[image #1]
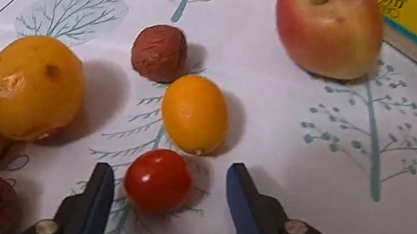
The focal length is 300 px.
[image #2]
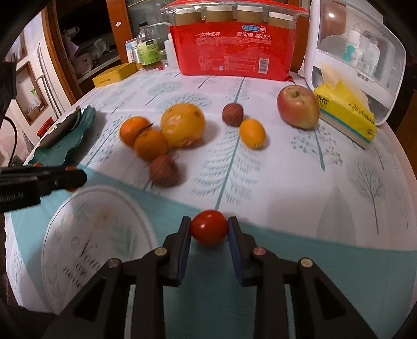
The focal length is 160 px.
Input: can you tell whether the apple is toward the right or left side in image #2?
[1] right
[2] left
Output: 1
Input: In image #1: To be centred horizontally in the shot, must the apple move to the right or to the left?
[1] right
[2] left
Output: 2
